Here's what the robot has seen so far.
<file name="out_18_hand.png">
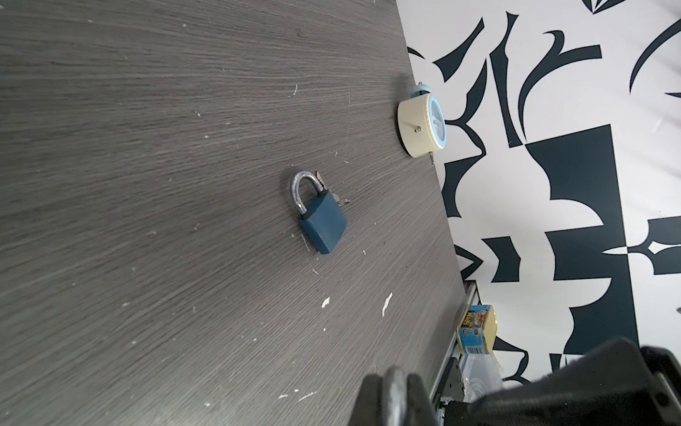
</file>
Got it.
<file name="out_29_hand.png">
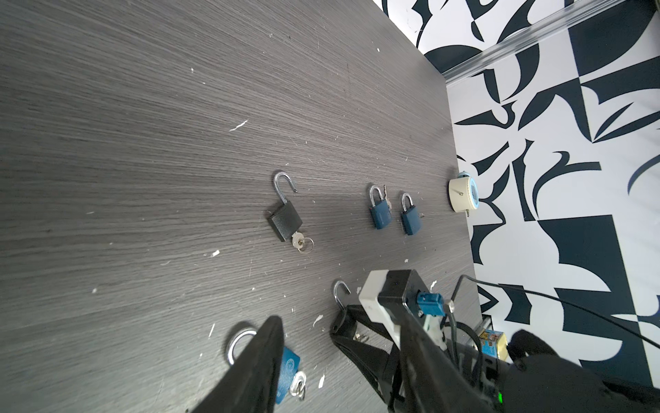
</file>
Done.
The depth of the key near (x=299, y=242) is 26 cm.
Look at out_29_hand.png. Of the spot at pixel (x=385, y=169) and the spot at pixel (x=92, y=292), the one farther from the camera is the spot at pixel (x=385, y=169).
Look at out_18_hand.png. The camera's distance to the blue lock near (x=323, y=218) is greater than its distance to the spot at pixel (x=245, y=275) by 5 cm.
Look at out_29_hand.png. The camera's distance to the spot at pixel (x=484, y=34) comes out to 66 cm.
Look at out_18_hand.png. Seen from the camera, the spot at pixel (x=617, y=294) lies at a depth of 54 cm.
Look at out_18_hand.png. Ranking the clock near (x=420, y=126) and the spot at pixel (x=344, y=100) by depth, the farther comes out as the clock near (x=420, y=126).
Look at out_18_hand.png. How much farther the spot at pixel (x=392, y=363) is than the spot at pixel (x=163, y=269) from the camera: 18 cm.
